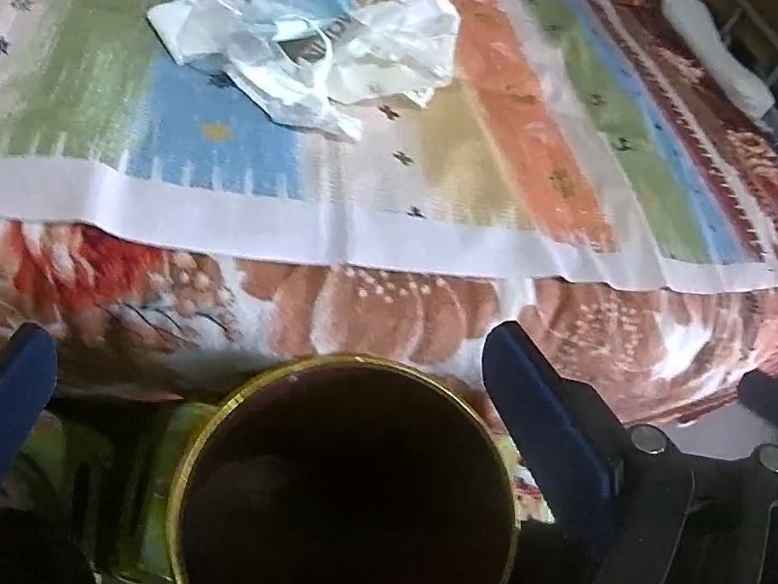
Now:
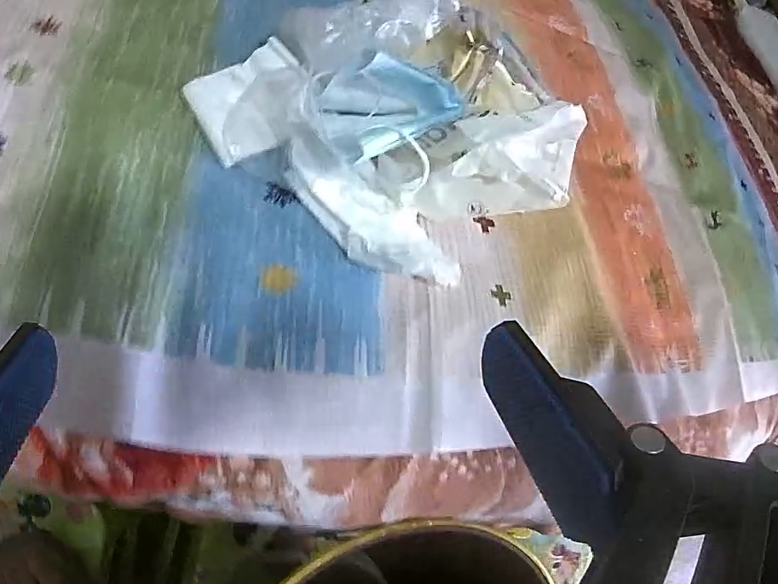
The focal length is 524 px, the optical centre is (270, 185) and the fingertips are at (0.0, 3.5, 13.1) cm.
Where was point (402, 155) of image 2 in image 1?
[313, 46]
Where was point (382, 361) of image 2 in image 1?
[300, 189]
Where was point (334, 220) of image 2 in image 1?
[260, 94]
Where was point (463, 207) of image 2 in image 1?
[365, 88]
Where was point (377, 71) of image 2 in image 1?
out of view
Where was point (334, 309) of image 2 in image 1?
[260, 151]
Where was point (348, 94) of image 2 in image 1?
[270, 6]
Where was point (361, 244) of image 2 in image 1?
[281, 107]
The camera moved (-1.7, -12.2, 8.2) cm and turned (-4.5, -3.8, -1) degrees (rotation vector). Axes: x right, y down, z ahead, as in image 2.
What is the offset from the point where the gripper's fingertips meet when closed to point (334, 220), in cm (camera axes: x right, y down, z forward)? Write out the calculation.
In image 1: (260, 94)
Lens distortion: small
With the camera's turn undone = (260, 94) rotated by (4.5, 3.8, 1) degrees = (297, 51)
Shift in y = 51 - 220 = -169 px
Pixels from centre = 51 - 185 = -134 px
Depth = (focal length * move down - pixels from centre * move ahead) / shift = (524 * (-12.2) - (-134) * 8.2) / (-169) = (-6392.8 - (-1098.8)) / (-169) = -5294 / (-169) = 31.3 cm
Right of the camera = (x - centre x) * depth / focal length = (334 - 270) * 31.3 / 524 = 3.8 cm
Down from the camera = (y - centre y) * depth / focal length = (220 - 185) * 31.3 / 524 = 2.1 cm
From the fingertips = (right, down, depth) - fingertips = (3.8, 2.1, 31.3) - (0.0, 3.5, 13.1) = (3.8, -1.4, 18.2) cm
Is that point where the fingertips would close? no
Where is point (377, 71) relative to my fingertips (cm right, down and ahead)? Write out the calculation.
In image 1: out of view, so can't triangulate
Estimated depth: about 28.1 cm
Right of the camera: about 5.9 cm
Down from the camera: about -6.3 cm
From the fingertips = (right, down, depth) - fingertips = (5.9, -6.3, 28.1) - (0.0, 3.5, 13.1) = (5.9, -9.8, 15.0) cm
Is that point where the fingertips would close? no
